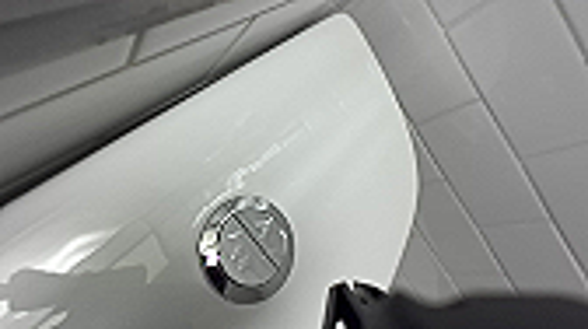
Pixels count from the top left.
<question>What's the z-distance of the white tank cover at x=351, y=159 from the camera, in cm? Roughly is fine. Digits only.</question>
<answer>24</answer>
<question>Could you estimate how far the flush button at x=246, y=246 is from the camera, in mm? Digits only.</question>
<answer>175</answer>
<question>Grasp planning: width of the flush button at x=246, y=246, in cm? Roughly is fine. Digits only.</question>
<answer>6</answer>
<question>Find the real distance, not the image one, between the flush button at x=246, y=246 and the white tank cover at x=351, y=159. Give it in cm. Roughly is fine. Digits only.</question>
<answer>11</answer>
